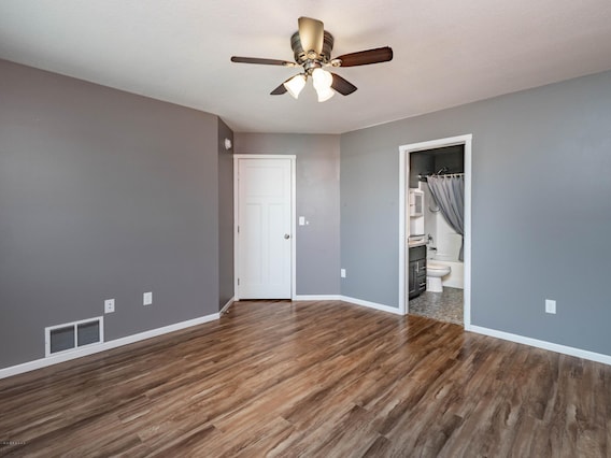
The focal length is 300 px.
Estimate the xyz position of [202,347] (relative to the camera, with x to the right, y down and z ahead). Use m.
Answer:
(-0.96, 1.12, 2.80)

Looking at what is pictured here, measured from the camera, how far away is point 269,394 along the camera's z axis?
6.79ft

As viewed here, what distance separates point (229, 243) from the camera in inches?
159

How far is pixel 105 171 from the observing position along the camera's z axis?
276 centimetres

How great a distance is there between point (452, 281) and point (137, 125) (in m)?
5.05

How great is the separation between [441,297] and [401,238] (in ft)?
4.87

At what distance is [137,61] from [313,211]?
8.81 ft

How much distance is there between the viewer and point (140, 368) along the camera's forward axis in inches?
95.8

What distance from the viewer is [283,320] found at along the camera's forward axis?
3.48 m

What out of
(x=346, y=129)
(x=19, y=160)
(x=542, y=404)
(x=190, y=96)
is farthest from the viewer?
(x=346, y=129)

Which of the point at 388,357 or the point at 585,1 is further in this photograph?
the point at 388,357

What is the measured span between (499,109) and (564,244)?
1414mm

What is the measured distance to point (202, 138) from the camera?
11.3 feet

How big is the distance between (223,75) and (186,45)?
1.52ft

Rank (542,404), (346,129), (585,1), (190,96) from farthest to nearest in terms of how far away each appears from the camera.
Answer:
(346,129), (190,96), (542,404), (585,1)

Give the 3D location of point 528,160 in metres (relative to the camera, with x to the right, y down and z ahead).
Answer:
(2.10, -0.64, 2.80)

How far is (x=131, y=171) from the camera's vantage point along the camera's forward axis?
2917 mm

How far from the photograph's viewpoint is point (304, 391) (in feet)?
6.86

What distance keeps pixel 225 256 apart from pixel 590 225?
3.72m

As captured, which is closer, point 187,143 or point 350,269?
point 187,143

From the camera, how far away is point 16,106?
2.31 m

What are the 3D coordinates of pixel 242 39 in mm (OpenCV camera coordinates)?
(-420, -1268, 1999)
